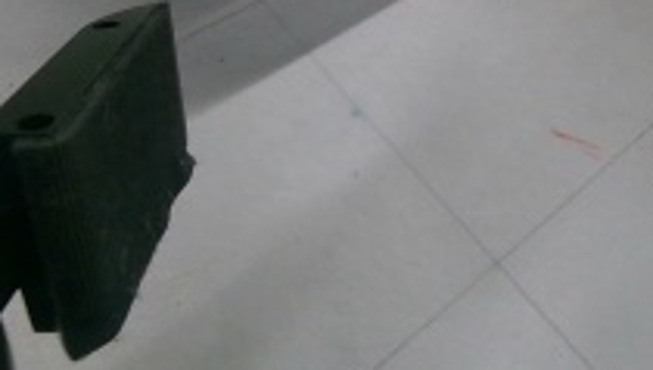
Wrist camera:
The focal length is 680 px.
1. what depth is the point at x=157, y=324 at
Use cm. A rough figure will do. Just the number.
14
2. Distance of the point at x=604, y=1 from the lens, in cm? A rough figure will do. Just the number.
19
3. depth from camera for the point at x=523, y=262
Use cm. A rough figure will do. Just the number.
16
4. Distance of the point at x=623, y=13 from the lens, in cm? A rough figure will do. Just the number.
19
